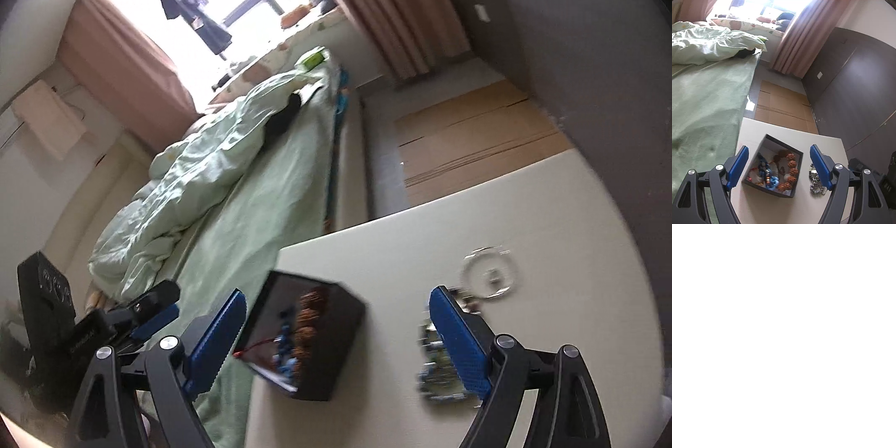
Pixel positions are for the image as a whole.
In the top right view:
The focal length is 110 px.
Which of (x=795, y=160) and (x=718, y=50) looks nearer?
(x=795, y=160)

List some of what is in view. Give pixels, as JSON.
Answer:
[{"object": "window", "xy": [762, 8]}, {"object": "dark wall", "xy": [865, 72]}]

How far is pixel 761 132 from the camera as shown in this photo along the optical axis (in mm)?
298

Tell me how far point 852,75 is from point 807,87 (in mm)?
802

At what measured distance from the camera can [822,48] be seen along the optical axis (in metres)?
1.369

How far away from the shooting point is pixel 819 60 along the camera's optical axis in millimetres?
1398

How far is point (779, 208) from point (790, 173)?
10.1cm

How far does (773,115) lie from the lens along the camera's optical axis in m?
0.993

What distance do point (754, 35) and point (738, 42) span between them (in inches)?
39.43

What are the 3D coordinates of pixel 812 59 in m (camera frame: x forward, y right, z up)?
(1.481, 0.456, 0.836)

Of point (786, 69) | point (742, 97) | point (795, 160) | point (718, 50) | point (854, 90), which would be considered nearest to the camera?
point (795, 160)

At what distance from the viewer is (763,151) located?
0.813 feet

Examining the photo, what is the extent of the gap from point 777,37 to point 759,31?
0.287 meters

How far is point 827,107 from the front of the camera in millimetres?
1086

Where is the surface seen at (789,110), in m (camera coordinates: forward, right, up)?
(1.146, 0.059, 0.014)

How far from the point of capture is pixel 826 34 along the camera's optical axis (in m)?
1.178

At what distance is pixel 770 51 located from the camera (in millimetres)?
1445
